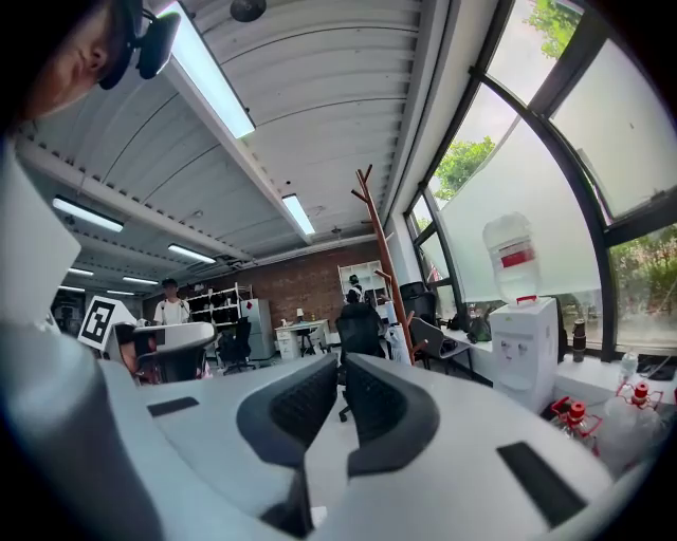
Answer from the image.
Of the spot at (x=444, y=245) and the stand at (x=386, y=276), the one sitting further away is the spot at (x=444, y=245).
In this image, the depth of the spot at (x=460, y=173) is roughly 1.42 m.
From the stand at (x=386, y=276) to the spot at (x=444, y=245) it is 1.88 m.
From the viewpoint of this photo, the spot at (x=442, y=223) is 2.02 m away.
